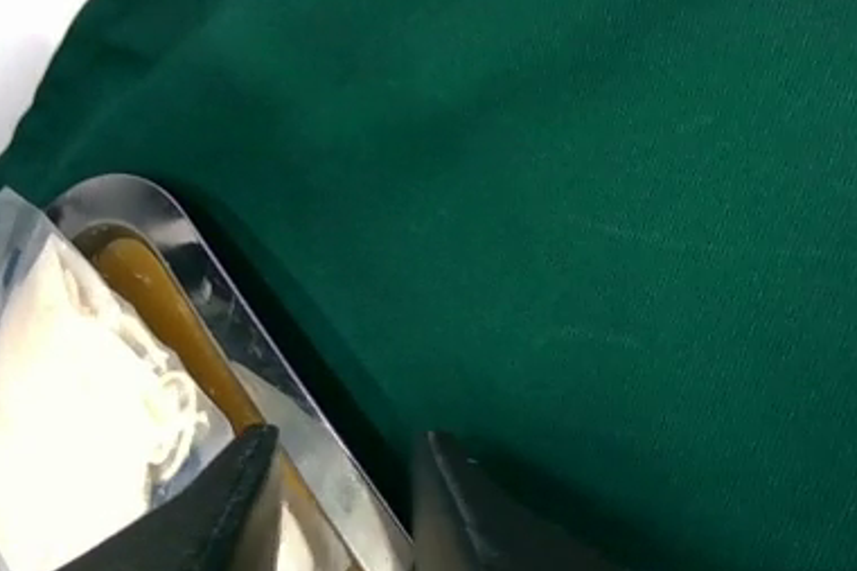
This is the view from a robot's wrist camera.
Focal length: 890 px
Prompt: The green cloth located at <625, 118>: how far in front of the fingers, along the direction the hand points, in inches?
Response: 1.5 in

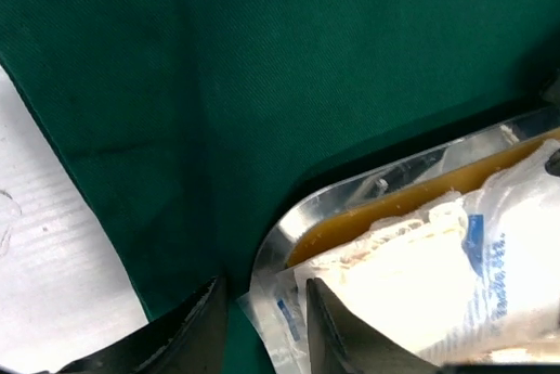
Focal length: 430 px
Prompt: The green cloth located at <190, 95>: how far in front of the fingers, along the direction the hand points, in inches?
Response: 1.1 in

